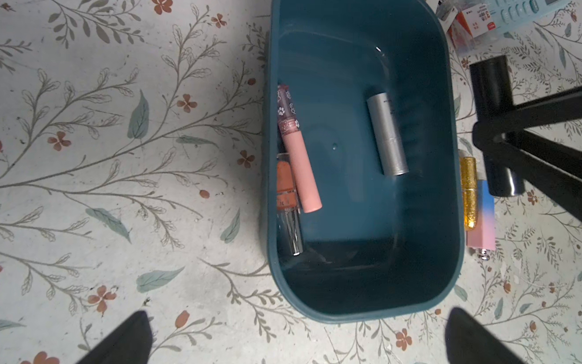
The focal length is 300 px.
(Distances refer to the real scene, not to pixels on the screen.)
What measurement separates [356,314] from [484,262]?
22.0 centimetres

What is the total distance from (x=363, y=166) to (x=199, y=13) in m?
0.194

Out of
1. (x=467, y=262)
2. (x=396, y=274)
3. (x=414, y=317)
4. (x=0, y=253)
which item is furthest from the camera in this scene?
(x=467, y=262)

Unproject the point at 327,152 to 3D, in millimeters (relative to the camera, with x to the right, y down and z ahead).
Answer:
(34, -26, 272)

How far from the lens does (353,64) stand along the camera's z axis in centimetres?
28.9

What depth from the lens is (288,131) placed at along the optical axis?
24.3cm

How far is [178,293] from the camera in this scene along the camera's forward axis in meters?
0.224

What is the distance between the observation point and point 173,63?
0.764 feet

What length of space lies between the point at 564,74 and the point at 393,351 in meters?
0.464

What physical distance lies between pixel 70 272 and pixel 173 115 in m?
0.119

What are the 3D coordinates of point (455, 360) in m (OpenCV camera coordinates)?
(0.049, 0.050, 0.093)

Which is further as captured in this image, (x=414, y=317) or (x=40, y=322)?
(x=414, y=317)

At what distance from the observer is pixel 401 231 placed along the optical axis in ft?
0.949

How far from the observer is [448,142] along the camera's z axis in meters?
0.247

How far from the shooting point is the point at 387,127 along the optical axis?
10.93 inches

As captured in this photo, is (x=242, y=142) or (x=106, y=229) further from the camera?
(x=242, y=142)

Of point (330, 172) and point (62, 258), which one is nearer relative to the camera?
point (62, 258)

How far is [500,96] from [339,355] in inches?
8.81

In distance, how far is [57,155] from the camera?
0.664 feet

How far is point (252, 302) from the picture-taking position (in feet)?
0.796

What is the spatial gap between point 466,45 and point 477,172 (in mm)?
142

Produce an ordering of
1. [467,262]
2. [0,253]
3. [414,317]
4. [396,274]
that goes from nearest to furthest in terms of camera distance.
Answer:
[0,253] → [396,274] → [414,317] → [467,262]

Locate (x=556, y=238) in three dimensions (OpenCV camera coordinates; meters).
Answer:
(0.345, 0.067, 0.387)
